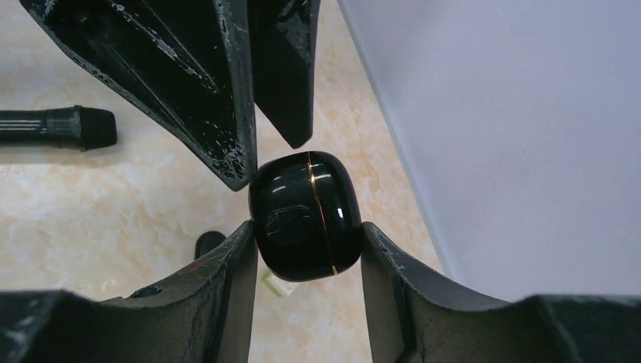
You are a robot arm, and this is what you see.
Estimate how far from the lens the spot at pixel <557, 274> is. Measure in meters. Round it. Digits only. 0.46
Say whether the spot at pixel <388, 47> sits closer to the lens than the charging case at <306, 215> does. nope
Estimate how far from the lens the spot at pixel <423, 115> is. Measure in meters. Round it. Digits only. 0.59
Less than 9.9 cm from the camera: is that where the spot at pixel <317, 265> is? nope
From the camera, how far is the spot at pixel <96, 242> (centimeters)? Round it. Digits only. 35
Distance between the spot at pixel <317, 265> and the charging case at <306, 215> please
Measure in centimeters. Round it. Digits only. 2
